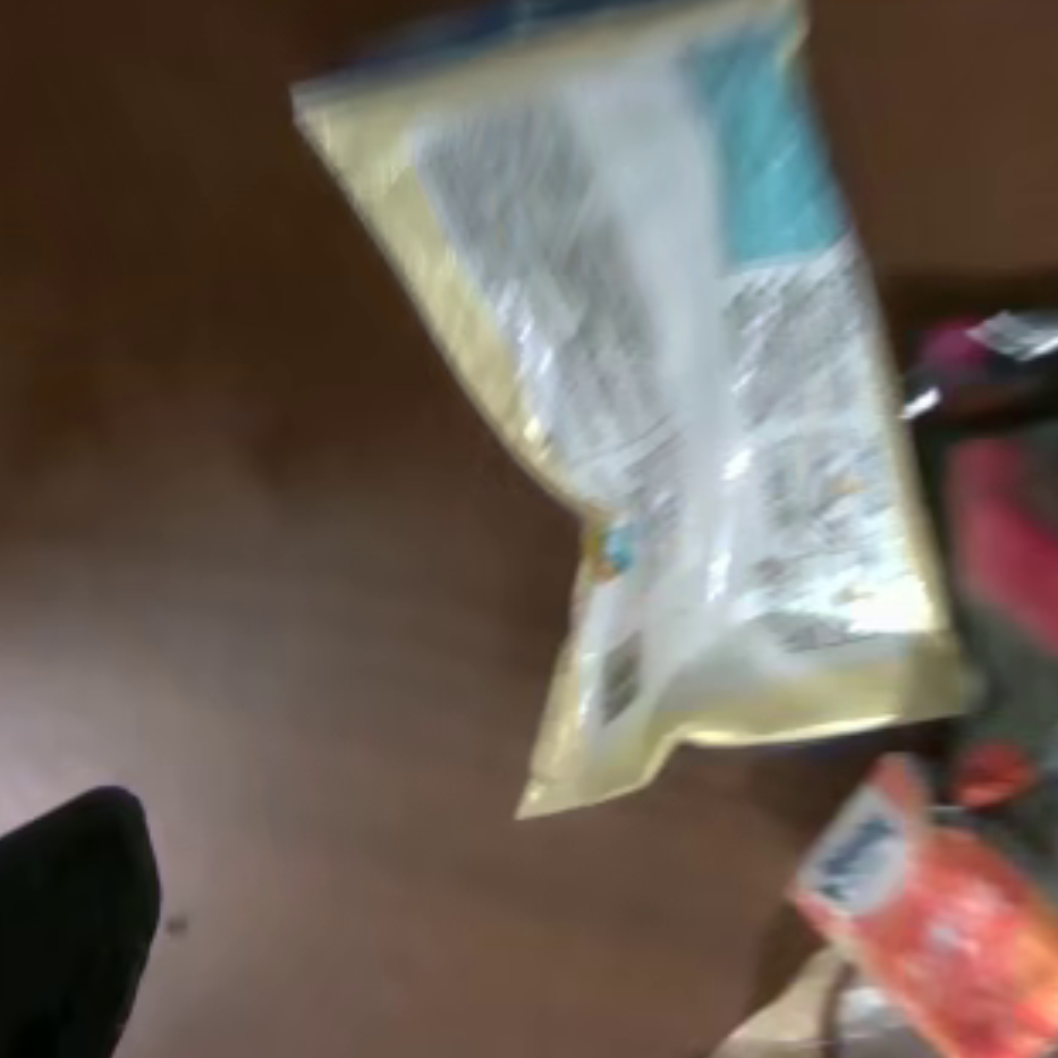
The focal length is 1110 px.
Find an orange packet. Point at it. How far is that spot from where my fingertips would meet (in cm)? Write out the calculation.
Where the fingertips would meet: at (675, 854), depth ≈ 9.5 cm
Orange packet: at (910, 893), depth ≈ 28.9 cm
Ahead = object depth - fingertip depth = 28.9 - 9.5 = 19.4 cm
Right of the fingertips ≈ 6.1 cm
Down from the fingertips ≈ 8.2 cm
Straight-line distance = sqrt(ahead^2 + right^2 + down^2) = sqrt(19.4^2 + 6.1^2 + 8.2^2) = 21.9 cm
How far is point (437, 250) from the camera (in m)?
0.268
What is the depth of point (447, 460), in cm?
34.2
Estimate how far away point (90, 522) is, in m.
0.367
